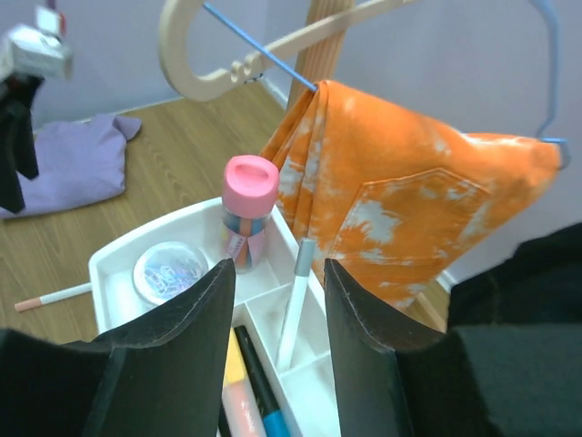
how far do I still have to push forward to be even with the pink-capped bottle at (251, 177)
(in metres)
0.113
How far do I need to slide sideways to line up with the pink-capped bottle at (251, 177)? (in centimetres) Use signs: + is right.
-2.4
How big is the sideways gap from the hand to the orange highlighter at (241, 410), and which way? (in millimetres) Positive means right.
-32
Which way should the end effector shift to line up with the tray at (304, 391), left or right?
right
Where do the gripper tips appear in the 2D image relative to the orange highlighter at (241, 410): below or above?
above
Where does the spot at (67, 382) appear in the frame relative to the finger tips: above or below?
below
